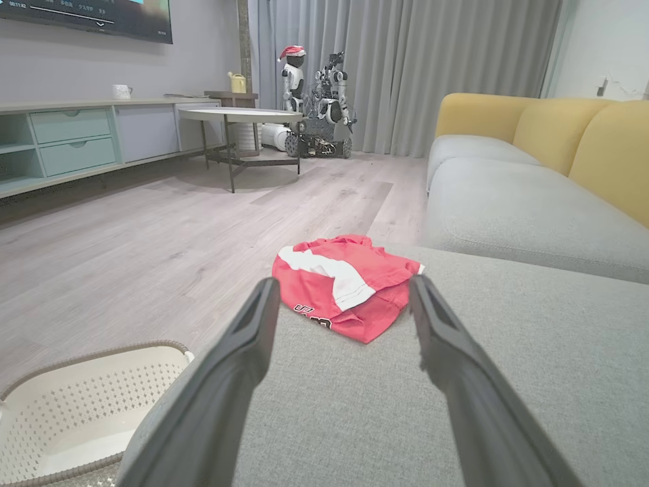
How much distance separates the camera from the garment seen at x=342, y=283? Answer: Relative to the camera, the garment seen at x=342, y=283 sits at a depth of 381 millimetres.
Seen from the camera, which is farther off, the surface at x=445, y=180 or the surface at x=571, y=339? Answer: Of the pair the surface at x=445, y=180 and the surface at x=571, y=339, the one farther out is the surface at x=445, y=180.
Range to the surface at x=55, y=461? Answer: The surface at x=55, y=461 has a depth from the camera of 591 millimetres.
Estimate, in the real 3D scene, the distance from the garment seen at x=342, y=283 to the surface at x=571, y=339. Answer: In the real scene, the garment seen at x=342, y=283 and the surface at x=571, y=339 are separated by 259 millimetres, point to point.
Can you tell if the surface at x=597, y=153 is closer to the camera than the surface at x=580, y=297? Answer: no
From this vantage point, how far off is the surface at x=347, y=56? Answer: The distance from the camera to the surface at x=347, y=56 comes out to 3730 millimetres.
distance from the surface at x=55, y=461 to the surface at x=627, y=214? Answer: Between the surface at x=55, y=461 and the surface at x=627, y=214, the distance is 1579 millimetres.
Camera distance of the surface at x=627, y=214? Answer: The range from the camera to the surface at x=627, y=214 is 966 millimetres.
